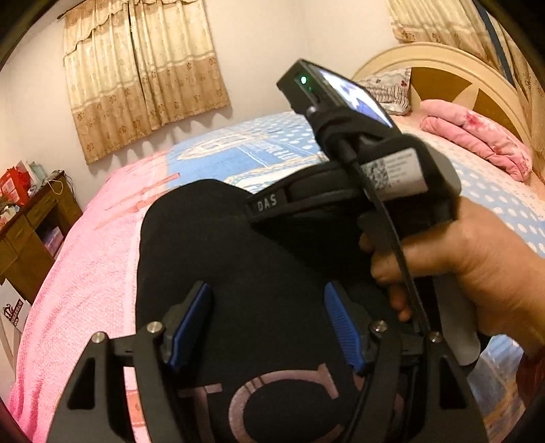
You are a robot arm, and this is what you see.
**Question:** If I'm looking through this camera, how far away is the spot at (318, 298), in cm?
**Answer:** approx. 11.3 cm

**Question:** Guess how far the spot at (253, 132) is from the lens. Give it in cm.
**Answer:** approx. 92.1 cm

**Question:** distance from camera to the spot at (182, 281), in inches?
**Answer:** approx. 4.7 in

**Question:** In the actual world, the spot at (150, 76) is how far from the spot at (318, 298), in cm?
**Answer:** approx. 199.4 cm

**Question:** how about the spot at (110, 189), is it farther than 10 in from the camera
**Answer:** yes

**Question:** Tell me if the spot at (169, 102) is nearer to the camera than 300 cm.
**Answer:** yes

